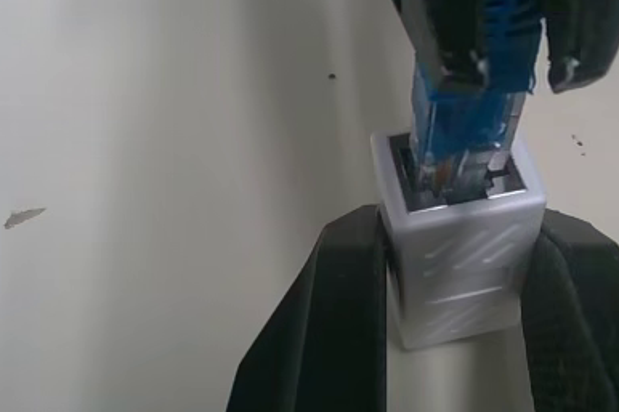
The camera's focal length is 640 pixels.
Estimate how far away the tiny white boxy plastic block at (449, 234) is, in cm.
8.5
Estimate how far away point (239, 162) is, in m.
0.120
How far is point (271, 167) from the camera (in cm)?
12.0
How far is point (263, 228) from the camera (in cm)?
11.3
